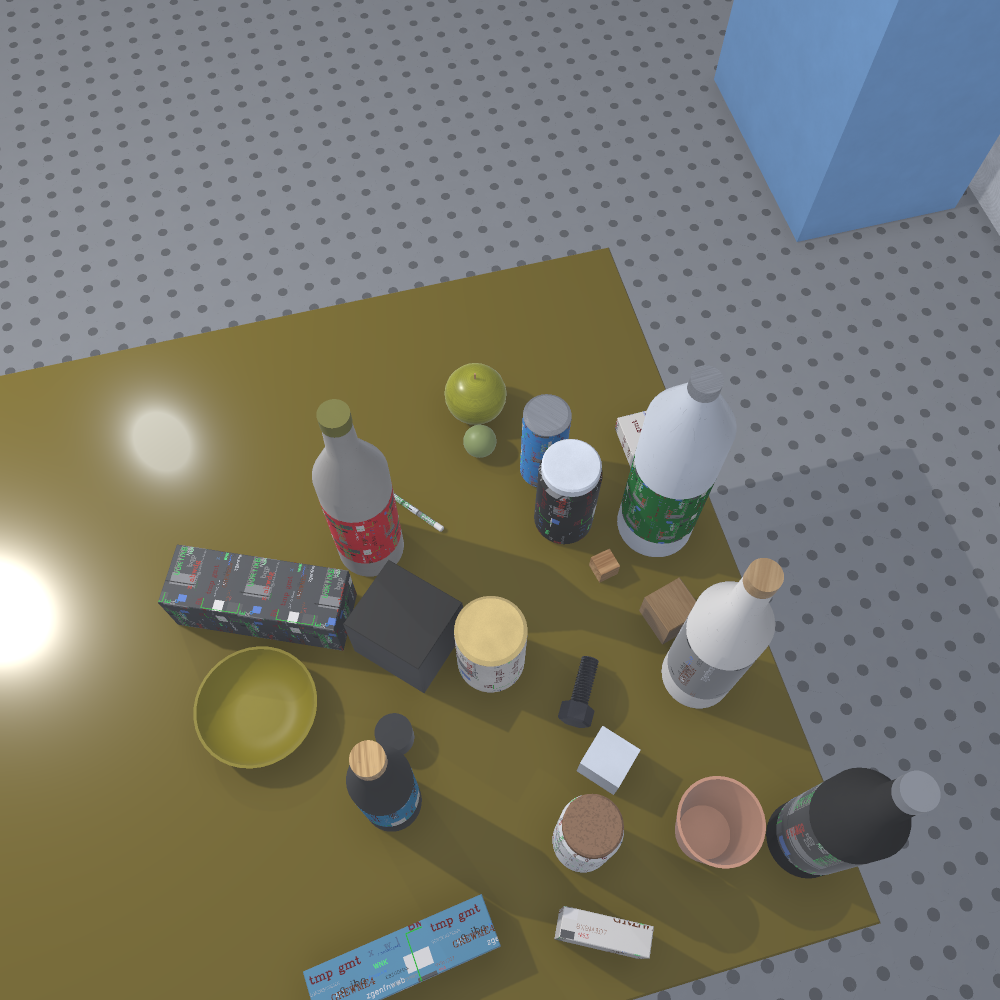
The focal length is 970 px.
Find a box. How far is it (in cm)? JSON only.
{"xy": [604, 933], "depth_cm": 89.0}
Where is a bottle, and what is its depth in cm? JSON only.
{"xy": [383, 786], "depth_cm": 84.4}
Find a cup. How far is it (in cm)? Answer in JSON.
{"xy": [720, 822], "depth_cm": 99.9}
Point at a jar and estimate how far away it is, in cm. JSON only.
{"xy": [567, 491], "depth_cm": 101.2}
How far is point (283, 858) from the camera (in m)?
0.984
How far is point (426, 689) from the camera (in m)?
1.058
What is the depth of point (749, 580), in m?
0.796
